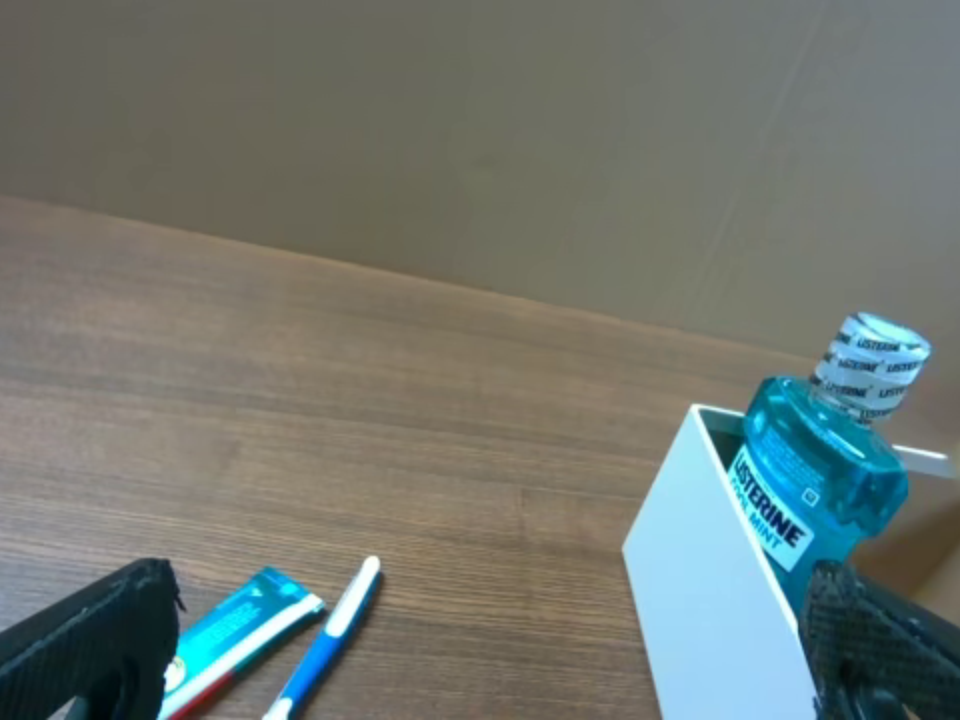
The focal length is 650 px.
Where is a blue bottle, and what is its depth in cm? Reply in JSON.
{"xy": [819, 473], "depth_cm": 25.3}
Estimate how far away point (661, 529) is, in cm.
31.3
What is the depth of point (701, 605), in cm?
26.6
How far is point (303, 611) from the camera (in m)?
0.271
